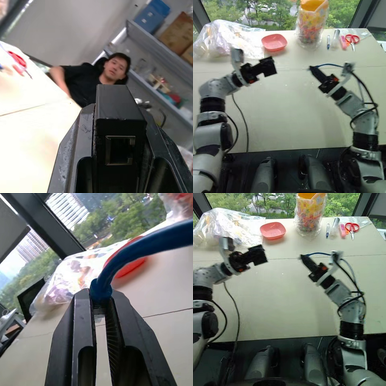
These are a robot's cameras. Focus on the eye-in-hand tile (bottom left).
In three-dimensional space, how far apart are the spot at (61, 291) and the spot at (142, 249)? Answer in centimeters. 51.2 cm or so.
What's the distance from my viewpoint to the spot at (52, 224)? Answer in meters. The spot at (52, 224) sits about 1.113 m away.
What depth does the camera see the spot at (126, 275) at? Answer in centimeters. Around 49.3 cm.
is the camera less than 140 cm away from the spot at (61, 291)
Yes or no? Yes.
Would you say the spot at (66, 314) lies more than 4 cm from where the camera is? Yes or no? Yes.
